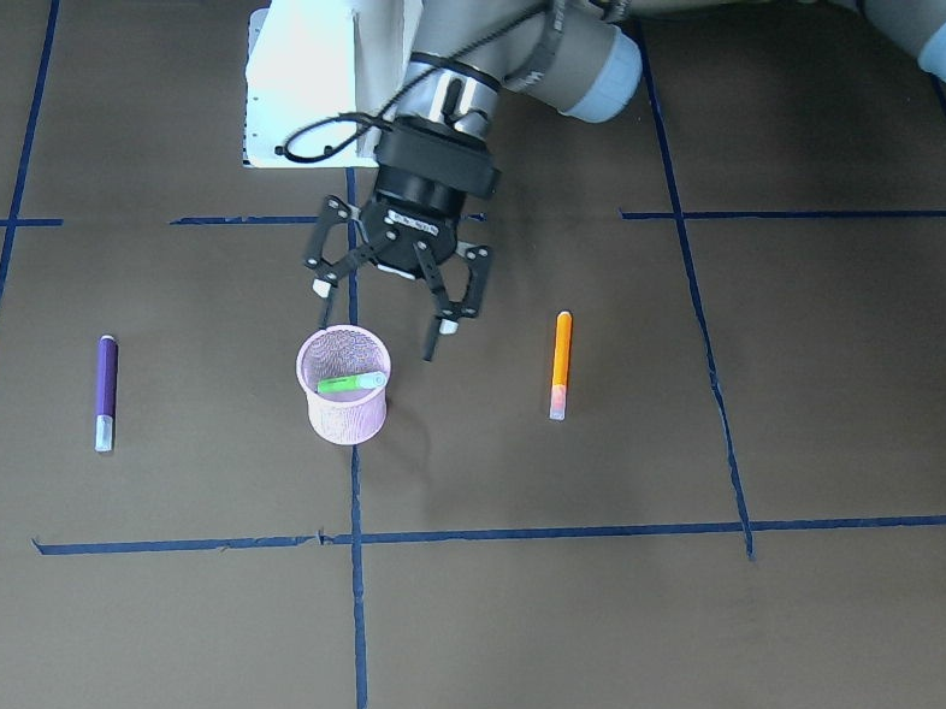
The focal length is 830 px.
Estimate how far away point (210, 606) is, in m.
0.80
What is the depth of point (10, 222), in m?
0.97
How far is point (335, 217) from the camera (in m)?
0.66
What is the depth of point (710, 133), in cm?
107.4
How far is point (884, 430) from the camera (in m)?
0.91
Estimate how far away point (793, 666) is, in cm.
80.6
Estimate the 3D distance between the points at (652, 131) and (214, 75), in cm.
57.2
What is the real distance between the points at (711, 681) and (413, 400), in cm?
40.7
